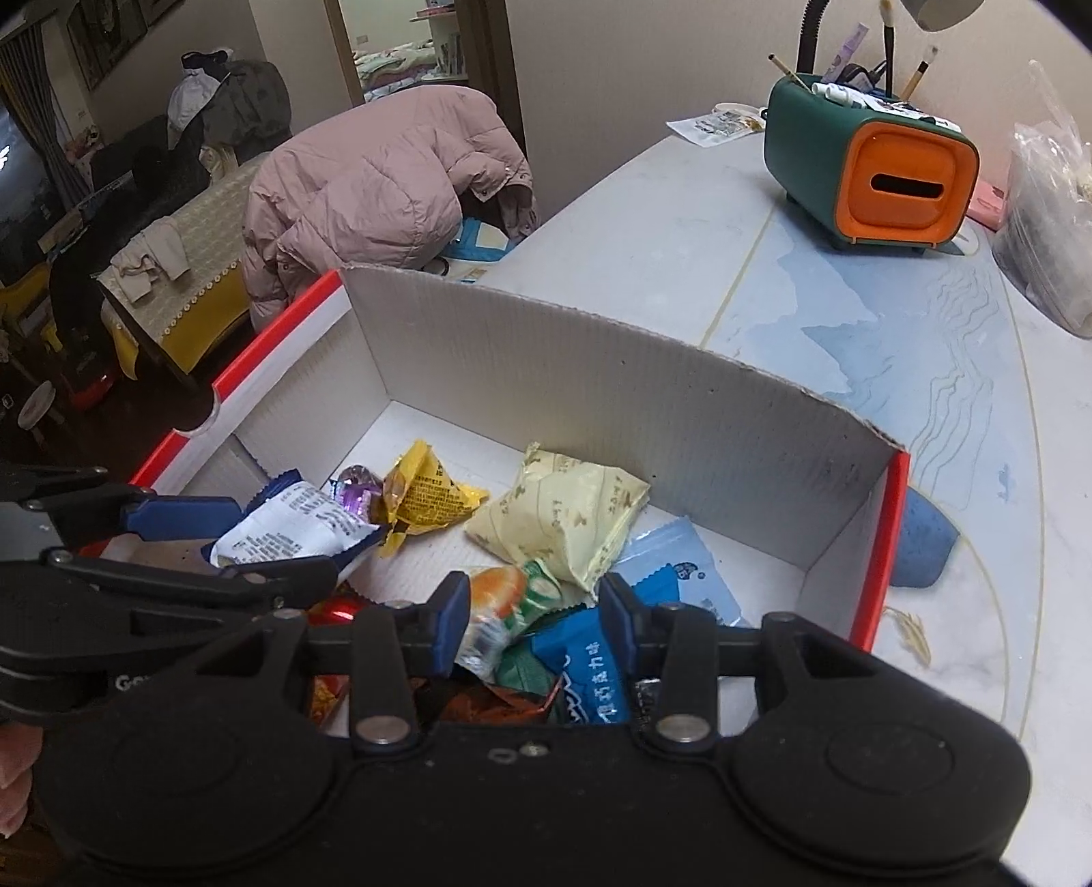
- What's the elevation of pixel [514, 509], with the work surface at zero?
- It's 34 millimetres up.
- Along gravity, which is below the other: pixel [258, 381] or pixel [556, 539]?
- It's pixel [556, 539].
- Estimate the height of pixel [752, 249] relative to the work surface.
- It's 0 millimetres up.
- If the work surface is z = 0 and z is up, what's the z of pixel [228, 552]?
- Its height is 80 millimetres.
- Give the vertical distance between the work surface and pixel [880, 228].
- It's 31 millimetres up.
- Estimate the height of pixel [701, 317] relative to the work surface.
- Its height is 0 millimetres.
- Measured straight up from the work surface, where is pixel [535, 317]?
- It's 101 millimetres up.
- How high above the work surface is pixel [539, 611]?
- Its height is 32 millimetres.
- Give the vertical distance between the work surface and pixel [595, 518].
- It's 42 millimetres up.
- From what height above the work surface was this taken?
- The camera is at 236 millimetres.
